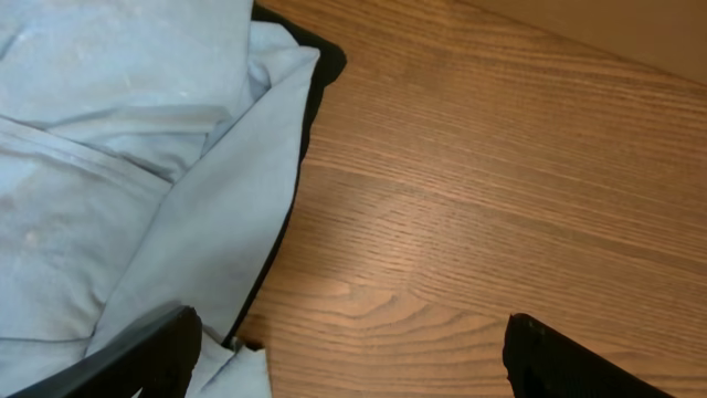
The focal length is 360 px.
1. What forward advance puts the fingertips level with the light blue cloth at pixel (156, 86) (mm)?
189 millimeters forward.
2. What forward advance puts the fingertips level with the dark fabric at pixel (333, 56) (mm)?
232 millimeters forward.
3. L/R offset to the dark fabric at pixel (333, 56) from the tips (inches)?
Roughly 0.7 inches to the left.
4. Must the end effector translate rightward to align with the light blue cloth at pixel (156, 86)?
no
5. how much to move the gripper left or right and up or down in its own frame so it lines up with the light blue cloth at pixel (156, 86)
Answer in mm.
Go 140 millimeters to the left and 33 millimeters up.
